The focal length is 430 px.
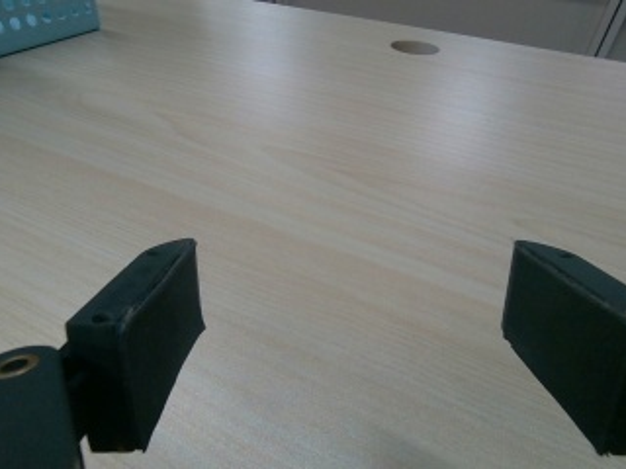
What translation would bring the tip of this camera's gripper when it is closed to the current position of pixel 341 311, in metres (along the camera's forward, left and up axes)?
(0.049, -0.002, -0.023)

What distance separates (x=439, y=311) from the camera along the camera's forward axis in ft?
0.535

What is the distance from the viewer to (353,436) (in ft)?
0.408

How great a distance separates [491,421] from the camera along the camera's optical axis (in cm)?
13.0

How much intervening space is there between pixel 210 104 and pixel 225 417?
232 millimetres

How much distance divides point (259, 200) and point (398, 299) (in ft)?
0.289

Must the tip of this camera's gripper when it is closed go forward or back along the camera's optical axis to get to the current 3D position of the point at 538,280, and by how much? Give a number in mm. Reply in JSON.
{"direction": "back", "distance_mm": 27}

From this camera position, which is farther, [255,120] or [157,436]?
[255,120]

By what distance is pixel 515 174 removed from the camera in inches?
9.65

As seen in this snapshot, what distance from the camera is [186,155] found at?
0.245m

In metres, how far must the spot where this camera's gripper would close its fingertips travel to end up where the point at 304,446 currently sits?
0.056

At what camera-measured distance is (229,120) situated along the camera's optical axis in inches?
11.16

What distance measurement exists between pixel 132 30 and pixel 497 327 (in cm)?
44.5

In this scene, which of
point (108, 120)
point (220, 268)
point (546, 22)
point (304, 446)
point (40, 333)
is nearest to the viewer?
point (304, 446)

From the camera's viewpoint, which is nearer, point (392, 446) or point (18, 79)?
point (392, 446)

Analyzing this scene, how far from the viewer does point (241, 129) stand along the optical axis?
0.894 ft

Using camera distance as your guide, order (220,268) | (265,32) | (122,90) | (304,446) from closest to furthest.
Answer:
(304,446)
(220,268)
(122,90)
(265,32)

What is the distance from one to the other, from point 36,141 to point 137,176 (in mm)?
80

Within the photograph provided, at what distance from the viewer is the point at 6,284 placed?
0.539 feet

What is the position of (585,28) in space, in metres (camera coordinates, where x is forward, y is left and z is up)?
(1.348, -0.872, 0.660)

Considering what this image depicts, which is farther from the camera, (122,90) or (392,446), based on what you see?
(122,90)

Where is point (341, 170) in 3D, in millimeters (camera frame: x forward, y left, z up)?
(239, -16, 36)

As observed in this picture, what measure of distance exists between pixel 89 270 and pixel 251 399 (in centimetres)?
9.0

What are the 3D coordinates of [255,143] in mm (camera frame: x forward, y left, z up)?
(260, 35, 56)

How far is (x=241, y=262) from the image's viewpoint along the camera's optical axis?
0.179 metres

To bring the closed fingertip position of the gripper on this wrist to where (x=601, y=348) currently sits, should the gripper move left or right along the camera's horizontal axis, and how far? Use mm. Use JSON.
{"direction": "right", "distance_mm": 39}

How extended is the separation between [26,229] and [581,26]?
1666 mm
